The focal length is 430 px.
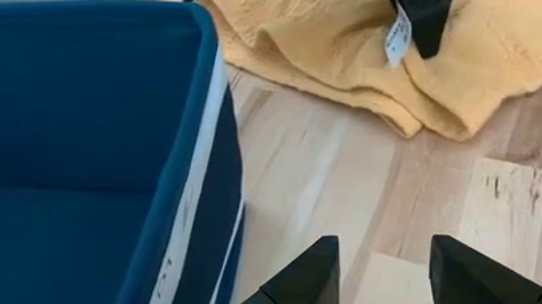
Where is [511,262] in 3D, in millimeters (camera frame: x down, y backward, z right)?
(61, -220, 134)

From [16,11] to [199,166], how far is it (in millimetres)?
136

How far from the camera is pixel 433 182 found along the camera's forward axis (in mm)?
262

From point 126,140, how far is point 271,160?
0.305 ft

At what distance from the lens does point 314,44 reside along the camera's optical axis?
34.6 cm

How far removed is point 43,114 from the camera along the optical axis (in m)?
0.276

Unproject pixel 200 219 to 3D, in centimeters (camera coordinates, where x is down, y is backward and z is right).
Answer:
(2.7, -17.7, -2.7)

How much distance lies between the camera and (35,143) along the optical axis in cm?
29.7

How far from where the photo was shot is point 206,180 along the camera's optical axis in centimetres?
18.0

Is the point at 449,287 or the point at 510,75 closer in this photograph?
the point at 449,287

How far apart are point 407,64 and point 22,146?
260mm

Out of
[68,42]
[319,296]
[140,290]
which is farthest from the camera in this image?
[68,42]

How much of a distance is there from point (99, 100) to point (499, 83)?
25.5 centimetres

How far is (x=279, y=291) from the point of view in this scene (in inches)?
2.86

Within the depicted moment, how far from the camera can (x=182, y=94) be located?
0.769 ft

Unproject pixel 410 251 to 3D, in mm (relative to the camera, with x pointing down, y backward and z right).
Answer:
(58, -239, 81)

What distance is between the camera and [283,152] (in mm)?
307

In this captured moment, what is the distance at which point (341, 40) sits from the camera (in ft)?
1.111

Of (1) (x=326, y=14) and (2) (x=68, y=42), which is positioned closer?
(2) (x=68, y=42)

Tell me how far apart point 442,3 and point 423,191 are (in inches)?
4.73

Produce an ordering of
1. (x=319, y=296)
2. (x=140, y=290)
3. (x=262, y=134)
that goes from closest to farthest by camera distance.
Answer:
1. (x=319, y=296)
2. (x=140, y=290)
3. (x=262, y=134)

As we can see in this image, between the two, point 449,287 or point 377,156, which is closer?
point 449,287

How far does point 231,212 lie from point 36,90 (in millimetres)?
130
